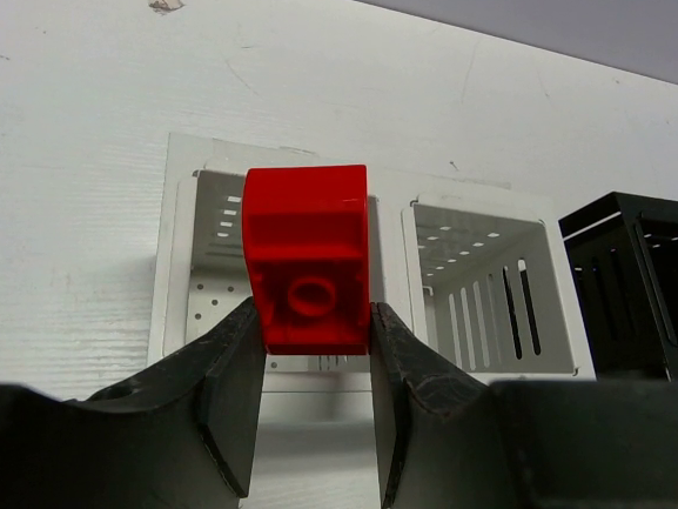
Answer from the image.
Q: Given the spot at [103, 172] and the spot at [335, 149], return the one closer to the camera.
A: spot at [103, 172]
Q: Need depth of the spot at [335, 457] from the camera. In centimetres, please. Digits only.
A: 27.9
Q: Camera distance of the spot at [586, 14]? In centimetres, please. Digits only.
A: 47.8
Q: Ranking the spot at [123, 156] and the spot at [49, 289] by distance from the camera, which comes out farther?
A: spot at [123, 156]
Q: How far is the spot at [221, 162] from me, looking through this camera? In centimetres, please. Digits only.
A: 17.7
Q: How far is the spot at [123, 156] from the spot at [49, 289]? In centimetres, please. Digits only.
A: 9.7
